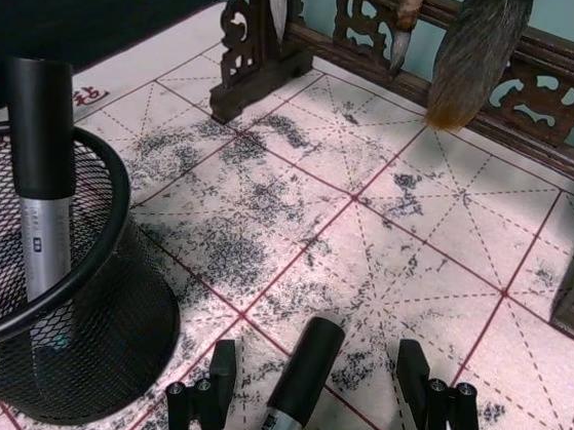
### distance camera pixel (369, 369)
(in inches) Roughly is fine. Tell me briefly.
Pixel (369, 369) lies at roughly 7 inches from the camera.

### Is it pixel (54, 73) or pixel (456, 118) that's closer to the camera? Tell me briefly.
The nearer to the camera, of pixel (54, 73) and pixel (456, 118), is pixel (54, 73).

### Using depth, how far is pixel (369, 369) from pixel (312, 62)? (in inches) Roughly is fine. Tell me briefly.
The Euclidean distance from pixel (369, 369) to pixel (312, 62) measures 10 inches.

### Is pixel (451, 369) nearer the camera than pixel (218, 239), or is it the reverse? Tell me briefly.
For pixel (451, 369) versus pixel (218, 239), closer to the camera is pixel (451, 369).

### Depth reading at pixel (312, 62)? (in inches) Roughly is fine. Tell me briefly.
Pixel (312, 62) appears at a camera distance of 13 inches.

